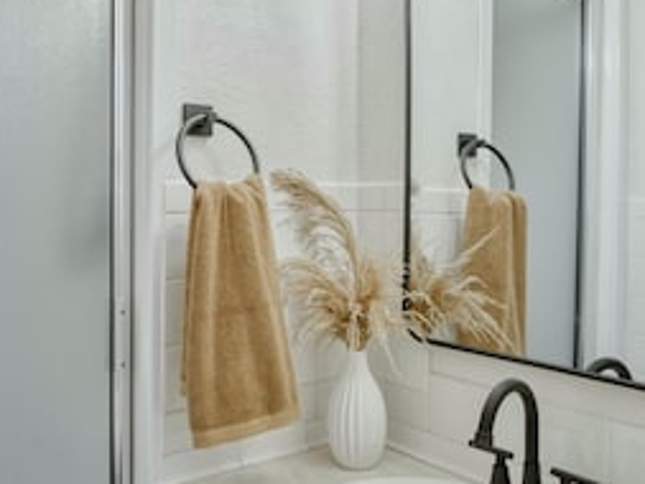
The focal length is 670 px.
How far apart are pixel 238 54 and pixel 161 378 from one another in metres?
0.62

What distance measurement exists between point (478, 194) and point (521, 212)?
0.09 meters

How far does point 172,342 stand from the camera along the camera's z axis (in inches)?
47.9

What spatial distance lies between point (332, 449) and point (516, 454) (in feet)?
1.10

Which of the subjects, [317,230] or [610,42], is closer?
[610,42]

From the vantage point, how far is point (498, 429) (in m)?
1.22

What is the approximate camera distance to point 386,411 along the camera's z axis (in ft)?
4.51

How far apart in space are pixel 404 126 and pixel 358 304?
390mm

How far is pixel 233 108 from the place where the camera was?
4.13 feet

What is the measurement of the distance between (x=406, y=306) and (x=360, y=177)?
1.03ft

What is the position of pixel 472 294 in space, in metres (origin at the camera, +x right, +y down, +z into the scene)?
(0.27, 0.09, 1.24)

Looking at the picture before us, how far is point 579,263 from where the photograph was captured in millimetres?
1118

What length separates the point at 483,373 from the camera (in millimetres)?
1243

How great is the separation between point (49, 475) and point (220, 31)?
0.86 metres

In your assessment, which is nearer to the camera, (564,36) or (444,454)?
(564,36)

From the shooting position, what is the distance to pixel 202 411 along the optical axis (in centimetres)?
113

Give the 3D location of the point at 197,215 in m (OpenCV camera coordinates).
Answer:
(-0.22, -0.05, 1.15)

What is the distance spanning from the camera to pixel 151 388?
3.91ft

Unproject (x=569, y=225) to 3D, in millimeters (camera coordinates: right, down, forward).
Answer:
(407, -31, 1129)

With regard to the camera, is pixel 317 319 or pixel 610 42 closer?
pixel 610 42

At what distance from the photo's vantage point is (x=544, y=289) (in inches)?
45.6
